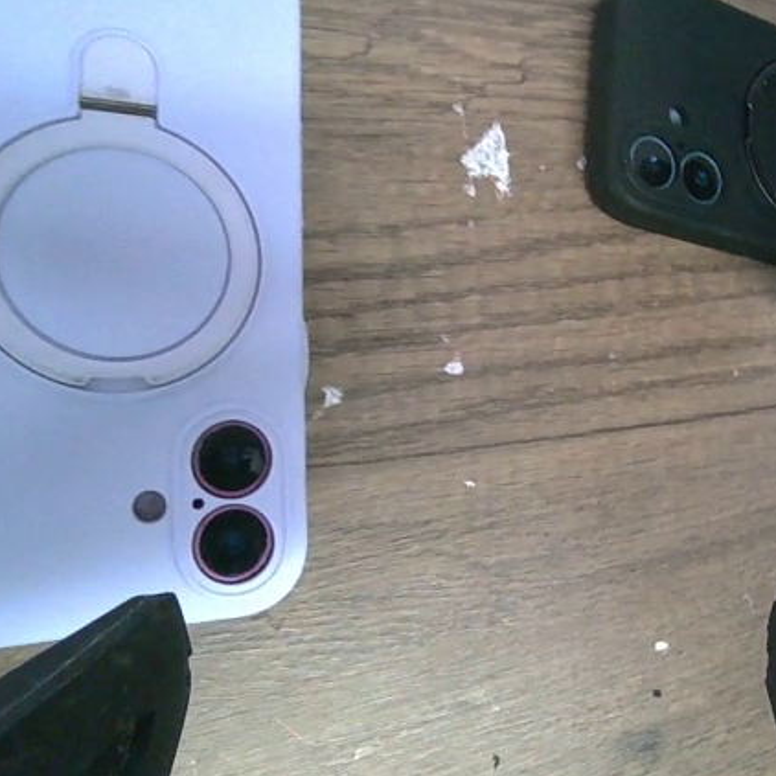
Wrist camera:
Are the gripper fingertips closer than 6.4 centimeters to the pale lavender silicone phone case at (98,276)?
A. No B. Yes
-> A.
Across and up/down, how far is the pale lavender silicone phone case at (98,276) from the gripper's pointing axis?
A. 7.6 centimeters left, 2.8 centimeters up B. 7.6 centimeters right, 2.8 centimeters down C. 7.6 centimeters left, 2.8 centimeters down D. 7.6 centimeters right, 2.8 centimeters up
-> A.
